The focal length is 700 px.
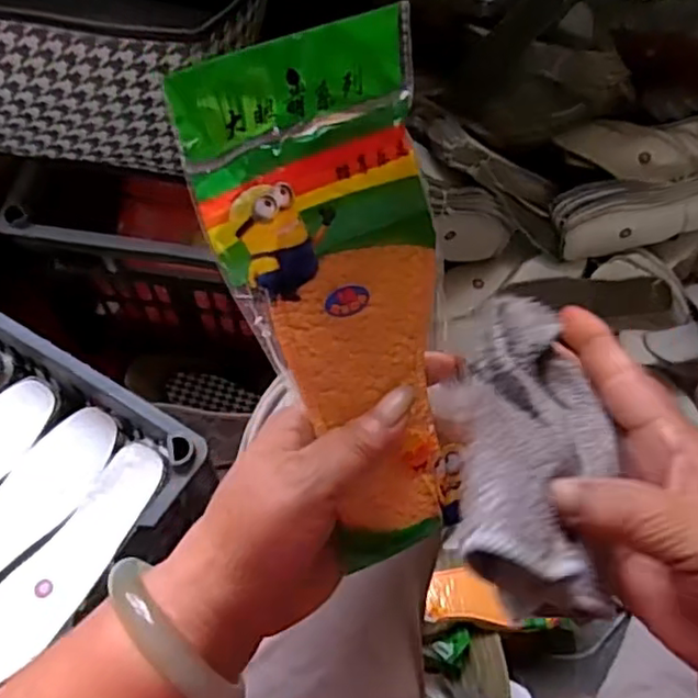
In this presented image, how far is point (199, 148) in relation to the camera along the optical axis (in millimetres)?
240

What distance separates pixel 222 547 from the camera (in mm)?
267

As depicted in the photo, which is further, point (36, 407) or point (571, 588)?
point (36, 407)

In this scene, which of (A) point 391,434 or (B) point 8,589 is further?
(B) point 8,589

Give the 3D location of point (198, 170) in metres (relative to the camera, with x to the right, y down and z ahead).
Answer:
(-0.052, -0.062, 0.244)

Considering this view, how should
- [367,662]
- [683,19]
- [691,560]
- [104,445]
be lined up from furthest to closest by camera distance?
[683,19]
[104,445]
[367,662]
[691,560]

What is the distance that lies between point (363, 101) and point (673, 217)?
2.649 ft

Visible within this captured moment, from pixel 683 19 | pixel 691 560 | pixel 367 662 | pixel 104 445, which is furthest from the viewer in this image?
pixel 683 19

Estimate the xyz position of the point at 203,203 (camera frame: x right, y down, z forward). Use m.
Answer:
(-0.052, -0.052, 0.252)

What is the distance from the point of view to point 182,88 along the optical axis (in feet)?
0.750

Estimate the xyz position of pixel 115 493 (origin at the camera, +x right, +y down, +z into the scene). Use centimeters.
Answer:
(-20.1, 12.4, 60.3)

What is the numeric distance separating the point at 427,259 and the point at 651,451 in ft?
0.375

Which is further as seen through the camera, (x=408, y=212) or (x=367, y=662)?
(x=367, y=662)

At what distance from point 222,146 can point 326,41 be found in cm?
5.0

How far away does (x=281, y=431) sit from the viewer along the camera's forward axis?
28.9 centimetres

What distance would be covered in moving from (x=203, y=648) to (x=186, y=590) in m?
0.022

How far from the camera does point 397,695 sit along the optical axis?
402 millimetres

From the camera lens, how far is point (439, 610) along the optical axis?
715 millimetres

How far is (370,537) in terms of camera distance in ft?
1.004

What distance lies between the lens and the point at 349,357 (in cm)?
28.3

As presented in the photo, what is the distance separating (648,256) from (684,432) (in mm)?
772

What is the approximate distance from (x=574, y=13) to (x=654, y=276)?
0.419 m

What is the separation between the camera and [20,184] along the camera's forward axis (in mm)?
711
